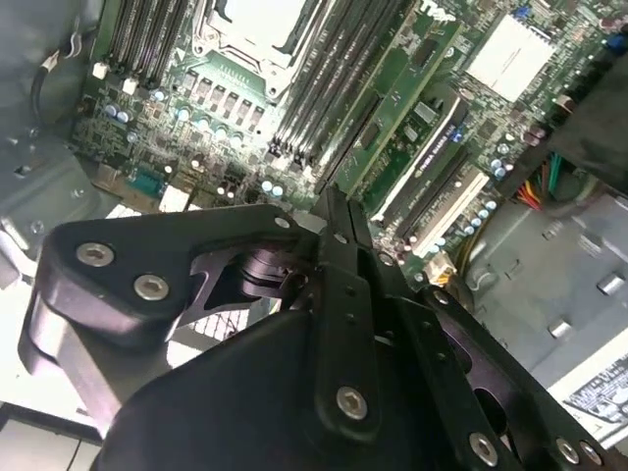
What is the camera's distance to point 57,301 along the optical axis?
0.230 feet

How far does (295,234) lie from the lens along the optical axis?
0.118 meters

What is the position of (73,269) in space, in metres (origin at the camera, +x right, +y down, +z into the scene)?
(-0.043, 0.007, 0.069)

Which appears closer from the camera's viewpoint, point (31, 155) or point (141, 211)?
point (31, 155)

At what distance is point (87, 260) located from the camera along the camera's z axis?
2.84 inches

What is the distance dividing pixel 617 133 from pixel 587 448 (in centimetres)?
21.2

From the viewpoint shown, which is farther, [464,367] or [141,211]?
[141,211]

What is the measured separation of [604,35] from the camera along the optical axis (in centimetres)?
26.2

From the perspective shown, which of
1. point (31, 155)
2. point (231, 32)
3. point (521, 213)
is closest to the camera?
point (31, 155)

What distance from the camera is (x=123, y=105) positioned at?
0.281 metres

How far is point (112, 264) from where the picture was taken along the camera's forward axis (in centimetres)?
7.4

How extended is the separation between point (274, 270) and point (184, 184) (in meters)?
0.204

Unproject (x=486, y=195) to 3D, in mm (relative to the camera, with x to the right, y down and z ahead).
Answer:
(144, -30, 321)

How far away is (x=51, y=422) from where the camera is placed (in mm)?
1321

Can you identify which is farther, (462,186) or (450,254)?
(450,254)

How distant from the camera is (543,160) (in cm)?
28.2

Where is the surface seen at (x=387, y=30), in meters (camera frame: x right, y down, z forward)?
(0.050, -0.135, 0.258)

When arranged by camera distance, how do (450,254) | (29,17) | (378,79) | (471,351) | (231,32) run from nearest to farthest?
(471,351) → (29,17) → (231,32) → (378,79) → (450,254)

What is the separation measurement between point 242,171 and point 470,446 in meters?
0.270

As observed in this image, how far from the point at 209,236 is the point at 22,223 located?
0.158m

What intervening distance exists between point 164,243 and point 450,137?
0.622 ft

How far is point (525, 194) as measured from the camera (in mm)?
287
